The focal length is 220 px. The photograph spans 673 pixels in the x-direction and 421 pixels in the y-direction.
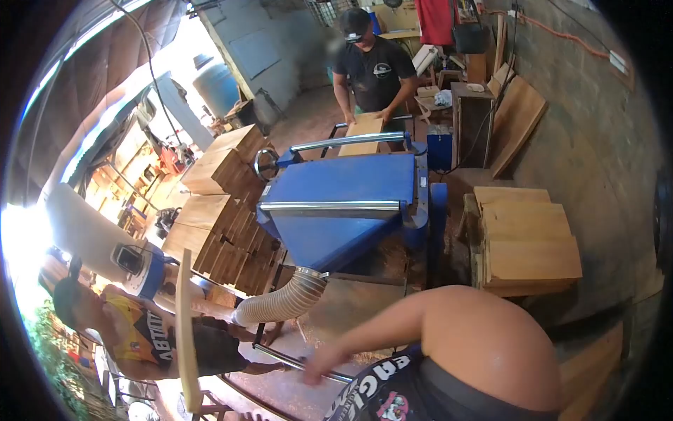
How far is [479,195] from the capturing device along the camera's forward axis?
0.973 metres

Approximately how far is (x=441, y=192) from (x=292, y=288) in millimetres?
603

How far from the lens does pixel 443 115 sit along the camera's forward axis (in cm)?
222.7

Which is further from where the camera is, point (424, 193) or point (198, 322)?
point (198, 322)

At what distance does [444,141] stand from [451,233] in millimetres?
908

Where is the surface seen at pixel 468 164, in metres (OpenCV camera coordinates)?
(1.151, -0.411, 1.614)

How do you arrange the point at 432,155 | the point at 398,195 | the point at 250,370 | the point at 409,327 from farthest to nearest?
1. the point at 250,370
2. the point at 432,155
3. the point at 398,195
4. the point at 409,327

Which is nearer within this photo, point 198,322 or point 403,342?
point 403,342

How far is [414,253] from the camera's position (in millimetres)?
791

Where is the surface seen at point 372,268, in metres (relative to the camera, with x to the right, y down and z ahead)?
(0.135, 0.216, 0.787)

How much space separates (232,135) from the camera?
3.717 feet

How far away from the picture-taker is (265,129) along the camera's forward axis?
9.940 feet

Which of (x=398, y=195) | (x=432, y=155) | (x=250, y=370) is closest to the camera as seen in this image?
(x=398, y=195)

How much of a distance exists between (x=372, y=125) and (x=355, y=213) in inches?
31.65

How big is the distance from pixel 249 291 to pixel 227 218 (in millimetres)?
408

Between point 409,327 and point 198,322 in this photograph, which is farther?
point 198,322

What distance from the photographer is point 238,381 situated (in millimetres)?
1266

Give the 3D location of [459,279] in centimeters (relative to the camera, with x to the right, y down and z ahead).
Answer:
(89.1, 49.3, 133.3)

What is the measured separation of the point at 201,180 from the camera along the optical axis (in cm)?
99.8

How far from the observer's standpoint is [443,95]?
77.45 inches

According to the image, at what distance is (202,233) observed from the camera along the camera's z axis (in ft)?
3.026

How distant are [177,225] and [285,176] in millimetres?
786

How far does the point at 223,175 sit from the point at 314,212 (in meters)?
0.602
